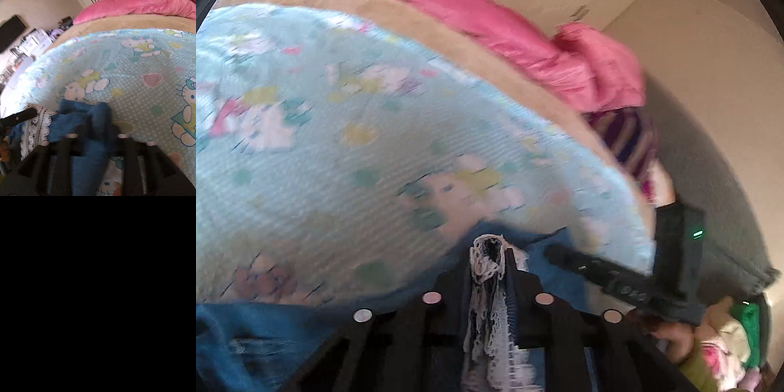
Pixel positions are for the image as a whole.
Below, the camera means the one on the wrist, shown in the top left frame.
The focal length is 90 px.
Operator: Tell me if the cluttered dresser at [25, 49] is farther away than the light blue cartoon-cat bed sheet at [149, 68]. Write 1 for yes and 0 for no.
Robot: 1
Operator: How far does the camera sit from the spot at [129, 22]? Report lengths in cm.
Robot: 29.9cm.
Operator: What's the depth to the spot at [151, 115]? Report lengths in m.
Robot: 0.104m.
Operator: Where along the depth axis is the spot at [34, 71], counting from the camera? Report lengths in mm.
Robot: 495mm.
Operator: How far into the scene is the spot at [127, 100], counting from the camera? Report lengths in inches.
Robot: 5.2in.
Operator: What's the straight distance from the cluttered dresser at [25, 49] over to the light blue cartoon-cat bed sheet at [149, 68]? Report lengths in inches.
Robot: 68.6in.
